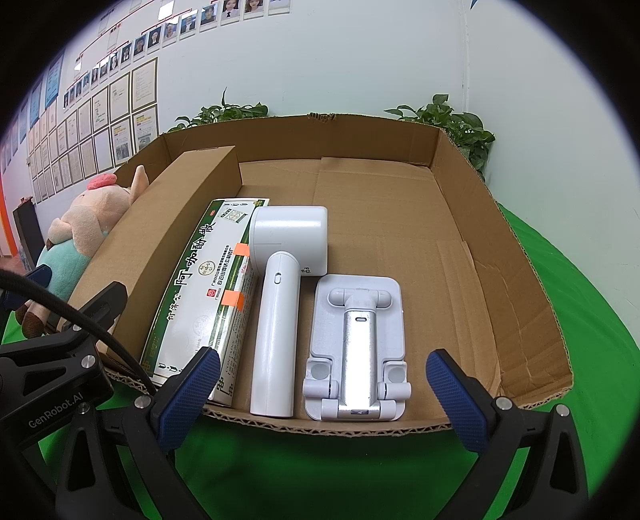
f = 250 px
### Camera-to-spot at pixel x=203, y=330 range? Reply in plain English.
That's 5.5 in.

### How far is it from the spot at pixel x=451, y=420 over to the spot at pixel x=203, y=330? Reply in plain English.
Somewhere around 5.7 in.

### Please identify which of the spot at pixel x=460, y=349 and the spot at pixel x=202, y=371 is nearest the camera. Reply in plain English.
Should be the spot at pixel x=202, y=371.

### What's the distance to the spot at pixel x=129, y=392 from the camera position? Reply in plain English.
About 5.3 in from the camera.

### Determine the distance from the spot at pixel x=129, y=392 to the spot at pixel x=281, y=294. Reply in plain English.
Looks like 6.1 in.

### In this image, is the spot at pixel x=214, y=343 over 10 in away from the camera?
no

